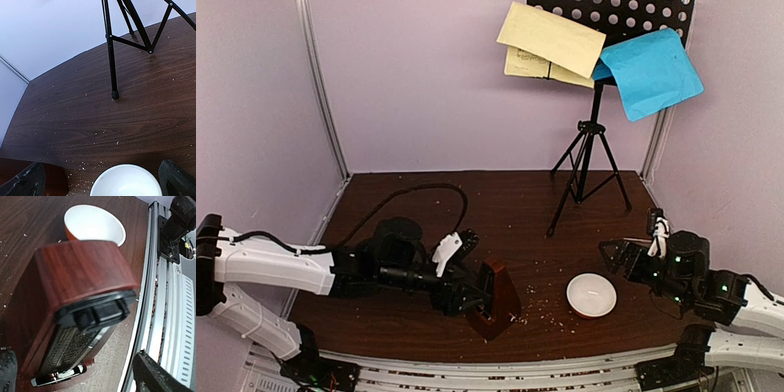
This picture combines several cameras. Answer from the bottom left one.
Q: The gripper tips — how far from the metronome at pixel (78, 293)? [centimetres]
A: 5.9 cm
